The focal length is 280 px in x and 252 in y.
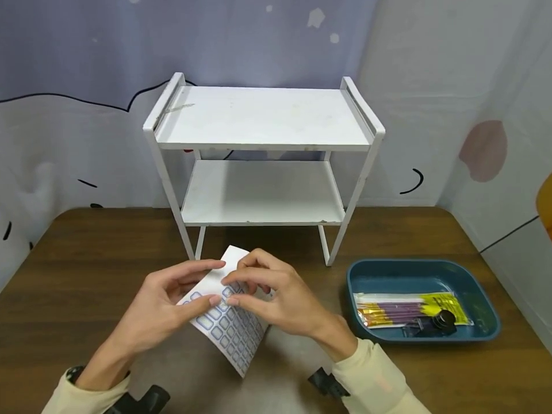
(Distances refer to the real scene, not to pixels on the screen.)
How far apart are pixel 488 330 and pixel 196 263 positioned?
1.740 ft

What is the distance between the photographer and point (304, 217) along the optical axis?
1.647ft

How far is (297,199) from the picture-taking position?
1.752ft

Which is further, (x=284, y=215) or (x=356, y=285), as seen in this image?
(x=356, y=285)

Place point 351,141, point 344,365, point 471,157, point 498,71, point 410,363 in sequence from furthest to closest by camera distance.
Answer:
point 471,157
point 498,71
point 410,363
point 351,141
point 344,365

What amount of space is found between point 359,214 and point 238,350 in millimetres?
501

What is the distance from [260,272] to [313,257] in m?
0.343

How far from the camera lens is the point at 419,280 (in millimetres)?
592

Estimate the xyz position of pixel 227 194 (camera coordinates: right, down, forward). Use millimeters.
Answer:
(-93, -26, 536)

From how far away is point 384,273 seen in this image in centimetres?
59.9

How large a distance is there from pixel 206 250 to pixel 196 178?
0.597 feet

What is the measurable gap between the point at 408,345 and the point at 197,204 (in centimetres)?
46.6

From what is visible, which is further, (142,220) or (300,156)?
(142,220)

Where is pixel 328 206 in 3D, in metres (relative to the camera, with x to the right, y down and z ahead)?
(0.097, -0.001, 0.524)

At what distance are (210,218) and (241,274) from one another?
19.4cm

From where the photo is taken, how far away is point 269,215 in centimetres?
50.0

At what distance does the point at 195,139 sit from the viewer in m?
0.365

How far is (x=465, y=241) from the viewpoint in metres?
0.687

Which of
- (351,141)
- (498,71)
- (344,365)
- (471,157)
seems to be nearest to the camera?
(344,365)

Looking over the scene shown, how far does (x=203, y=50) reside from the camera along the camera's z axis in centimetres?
46.3

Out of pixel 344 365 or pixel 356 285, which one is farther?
pixel 356 285

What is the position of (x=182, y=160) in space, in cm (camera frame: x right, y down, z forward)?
(-21.1, -11.7, 63.7)

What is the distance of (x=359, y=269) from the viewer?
1.986 feet
